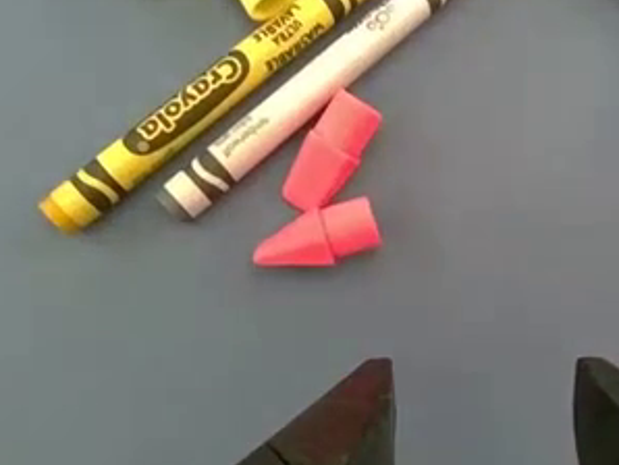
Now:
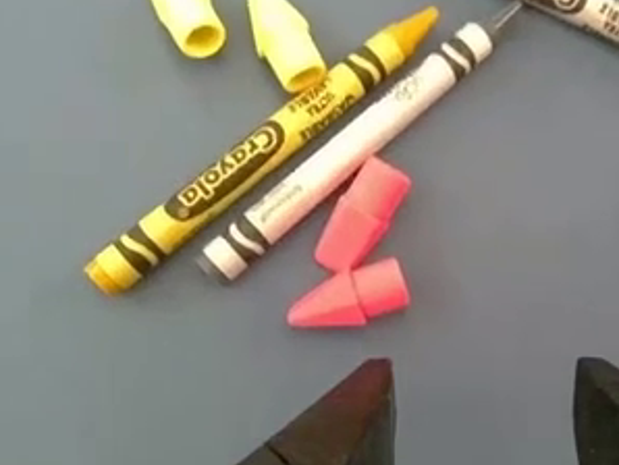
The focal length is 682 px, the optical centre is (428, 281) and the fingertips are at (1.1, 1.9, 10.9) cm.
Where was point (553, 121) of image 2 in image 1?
[532, 57]
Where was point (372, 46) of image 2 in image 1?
out of view
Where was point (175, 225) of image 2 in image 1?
[134, 159]
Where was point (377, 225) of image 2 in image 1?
[346, 162]
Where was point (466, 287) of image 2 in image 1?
[439, 229]
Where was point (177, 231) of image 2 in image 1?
[137, 166]
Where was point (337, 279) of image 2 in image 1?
[305, 217]
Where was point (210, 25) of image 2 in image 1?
out of view
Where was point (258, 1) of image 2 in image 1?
out of view
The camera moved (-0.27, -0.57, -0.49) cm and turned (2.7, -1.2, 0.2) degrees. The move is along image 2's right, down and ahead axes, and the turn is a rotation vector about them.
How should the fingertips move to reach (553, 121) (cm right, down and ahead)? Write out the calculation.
Match in image 1: (532, 57)
Lens distortion: small
Without the rotation = (532, 57) rotated by (-2.7, 1.2, -0.2) degrees = (544, 91)
Disparity in y = 91 - 121 = -30 px
Pixels from centre = 91 - 281 = -190 px
Depth = (focal length * move down - pixels from centre * move ahead) / disparity = (682 * (-0.57) - (-190) * (-0.49)) / (-30) = (-388.74 - 93.1) / (-30) = -481.84 / (-30) = 16.1 cm
Right of the camera = (x - centre x) * depth / focal length = (553 - 428) * 16.1 / 682 = 3.0 cm
Down from the camera = (y - centre y) * depth / focal length = (121 - 281) * 16.1 / 682 = -3.8 cm
From the fingertips = (right, down, depth) - fingertips = (3.0, -3.8, 16.1) - (1.1, 1.9, 10.9) = (1.9, -5.7, 5.2) cm
Between the fingers? no
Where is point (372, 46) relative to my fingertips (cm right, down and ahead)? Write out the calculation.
Match in image 1: out of view, so can't triangulate
Estimated depth ≈ 14.6 cm
Right of the camera = (x - centre x) * depth / focal length = (372 - 428) * 14.6 / 682 = -1.2 cm
Down from the camera = (y - centre y) * depth / focal length = (46 - 281) * 14.6 / 682 = -5.0 cm
From the fingertips = (right, down, depth) - fingertips = (-1.2, -5.0, 14.6) - (1.1, 1.9, 10.9) = (-2.3, -6.9, 3.7) cm
Between the fingers? no
